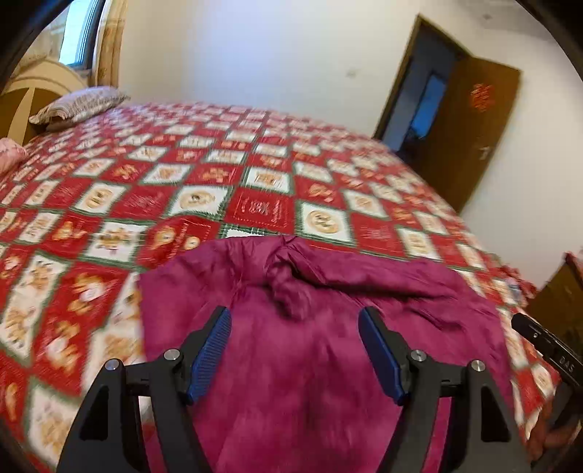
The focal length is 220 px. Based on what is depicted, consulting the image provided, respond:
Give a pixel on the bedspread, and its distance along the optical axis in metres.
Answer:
[146, 195], 0.298 metres

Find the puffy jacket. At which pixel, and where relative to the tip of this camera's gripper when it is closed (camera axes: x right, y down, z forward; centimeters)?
(320,327), offset (2.4, 3.3, 5.7)

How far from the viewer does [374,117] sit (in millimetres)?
1856

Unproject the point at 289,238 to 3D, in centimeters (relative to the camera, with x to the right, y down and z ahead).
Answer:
(-0.5, -1.2, 24.4)

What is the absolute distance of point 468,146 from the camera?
1.576 metres

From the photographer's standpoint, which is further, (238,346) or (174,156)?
(174,156)

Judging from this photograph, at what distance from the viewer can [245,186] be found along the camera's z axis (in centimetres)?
35.6

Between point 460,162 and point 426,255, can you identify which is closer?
point 426,255

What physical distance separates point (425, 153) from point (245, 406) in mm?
2962

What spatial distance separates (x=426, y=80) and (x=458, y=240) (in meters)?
4.229

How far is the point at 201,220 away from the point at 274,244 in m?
0.116

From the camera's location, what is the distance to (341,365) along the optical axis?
161 mm

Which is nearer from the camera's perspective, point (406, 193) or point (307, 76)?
point (406, 193)

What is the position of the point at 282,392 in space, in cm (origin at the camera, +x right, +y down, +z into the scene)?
(-0.9, 10.4, 14.0)

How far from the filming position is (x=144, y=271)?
0.200m

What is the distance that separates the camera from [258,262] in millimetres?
210

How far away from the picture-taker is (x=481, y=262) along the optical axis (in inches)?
16.28

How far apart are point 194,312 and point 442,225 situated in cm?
57.2

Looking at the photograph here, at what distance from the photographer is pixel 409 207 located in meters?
0.496
